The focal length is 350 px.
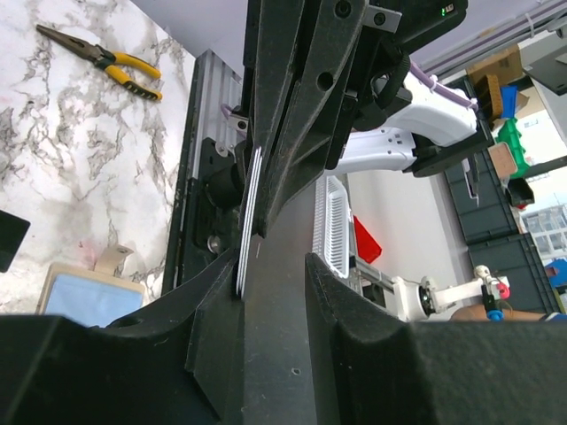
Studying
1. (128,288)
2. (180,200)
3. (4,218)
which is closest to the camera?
(4,218)

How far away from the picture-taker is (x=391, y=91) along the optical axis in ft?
0.987

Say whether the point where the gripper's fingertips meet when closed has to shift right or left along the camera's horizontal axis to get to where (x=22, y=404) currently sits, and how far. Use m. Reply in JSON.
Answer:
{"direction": "left", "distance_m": 0.017}

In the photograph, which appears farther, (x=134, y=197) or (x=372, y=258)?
(x=372, y=258)

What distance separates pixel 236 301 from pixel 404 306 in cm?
102.5

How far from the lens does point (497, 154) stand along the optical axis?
7.476 feet

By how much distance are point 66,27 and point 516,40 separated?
2.417 feet

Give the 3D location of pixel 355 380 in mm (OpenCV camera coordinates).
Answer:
(10, 23, 49)

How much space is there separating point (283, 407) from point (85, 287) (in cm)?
36.4

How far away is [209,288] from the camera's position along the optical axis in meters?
0.098

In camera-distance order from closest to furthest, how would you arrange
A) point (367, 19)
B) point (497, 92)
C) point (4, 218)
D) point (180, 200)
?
point (367, 19) < point (4, 218) < point (180, 200) < point (497, 92)

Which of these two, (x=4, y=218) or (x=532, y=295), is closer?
(x=4, y=218)

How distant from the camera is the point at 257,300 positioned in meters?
0.575

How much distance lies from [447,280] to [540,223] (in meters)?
0.626

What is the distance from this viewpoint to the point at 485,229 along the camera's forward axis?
7.041ft

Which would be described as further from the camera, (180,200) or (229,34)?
(229,34)

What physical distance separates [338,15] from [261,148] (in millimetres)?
73

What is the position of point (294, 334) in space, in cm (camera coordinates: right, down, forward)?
(1.6, 21.4, 63.1)

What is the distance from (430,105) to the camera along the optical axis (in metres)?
0.377

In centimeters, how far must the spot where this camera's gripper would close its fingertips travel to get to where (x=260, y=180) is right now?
3.9

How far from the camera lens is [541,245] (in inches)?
78.26

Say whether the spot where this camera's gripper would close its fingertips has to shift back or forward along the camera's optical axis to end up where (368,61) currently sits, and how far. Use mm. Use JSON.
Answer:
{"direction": "forward", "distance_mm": 49}

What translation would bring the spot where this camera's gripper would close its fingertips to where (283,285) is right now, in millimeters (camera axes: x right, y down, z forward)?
(1, 110, 500)

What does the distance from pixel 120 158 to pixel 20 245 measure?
162 millimetres

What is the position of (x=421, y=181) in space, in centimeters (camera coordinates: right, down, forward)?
(101.1, -26.6, 258.5)

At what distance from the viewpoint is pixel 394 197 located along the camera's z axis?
8.760ft

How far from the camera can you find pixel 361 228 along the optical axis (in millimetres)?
2493
